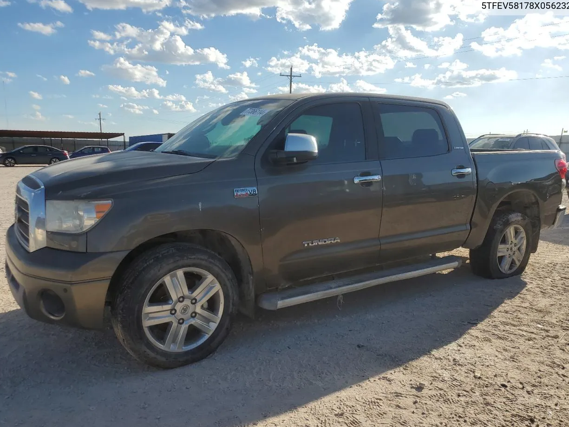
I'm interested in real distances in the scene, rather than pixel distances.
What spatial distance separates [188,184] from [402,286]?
2.89 m

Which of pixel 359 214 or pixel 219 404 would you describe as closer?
pixel 219 404

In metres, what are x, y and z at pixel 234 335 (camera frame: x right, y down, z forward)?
(-0.41, 0.99, 3.65)

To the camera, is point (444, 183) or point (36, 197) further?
point (444, 183)

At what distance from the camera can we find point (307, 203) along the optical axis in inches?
138

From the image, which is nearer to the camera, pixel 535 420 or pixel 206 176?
pixel 535 420

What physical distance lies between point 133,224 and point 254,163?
3.25 feet

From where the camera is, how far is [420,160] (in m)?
4.26

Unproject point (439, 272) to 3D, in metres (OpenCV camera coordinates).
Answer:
(1.90, 0.71, 5.46)

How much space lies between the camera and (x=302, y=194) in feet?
11.4

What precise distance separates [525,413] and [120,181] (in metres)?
2.85

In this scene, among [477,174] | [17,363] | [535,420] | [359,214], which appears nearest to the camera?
[535,420]

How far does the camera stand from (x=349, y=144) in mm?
3876

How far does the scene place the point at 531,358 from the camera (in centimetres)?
327

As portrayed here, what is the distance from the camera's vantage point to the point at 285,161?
337cm

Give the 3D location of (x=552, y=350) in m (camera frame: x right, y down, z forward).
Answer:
(2.05, 1.05, 3.41)

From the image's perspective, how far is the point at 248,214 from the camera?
3265mm

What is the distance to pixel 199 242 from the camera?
3.39 metres

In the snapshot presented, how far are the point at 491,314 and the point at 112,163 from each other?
352 cm

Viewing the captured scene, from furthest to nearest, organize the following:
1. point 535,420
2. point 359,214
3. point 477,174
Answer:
point 477,174, point 359,214, point 535,420

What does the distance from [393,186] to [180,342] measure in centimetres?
222

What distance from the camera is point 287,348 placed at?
342cm

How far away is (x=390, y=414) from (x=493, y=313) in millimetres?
2057
